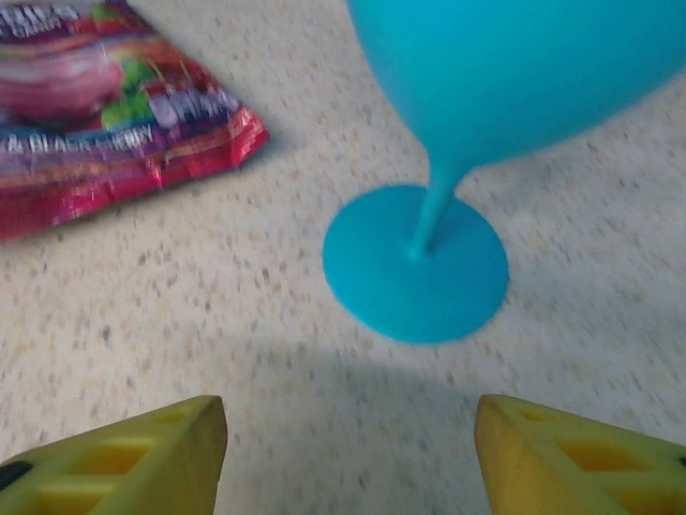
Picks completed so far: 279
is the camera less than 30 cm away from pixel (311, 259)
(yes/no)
yes
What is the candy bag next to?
The candy bag is next to a blue goblet.
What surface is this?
It is a pale, speckled countertop-like surface.
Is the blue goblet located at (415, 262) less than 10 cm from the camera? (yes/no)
no
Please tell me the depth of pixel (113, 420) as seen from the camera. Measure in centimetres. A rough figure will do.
13 cm
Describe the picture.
A blue goblet and a purple and red candy bag sit on a pale speckled surface, with two yellow gripper fingers at the bottom edge.
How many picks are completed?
279 picks
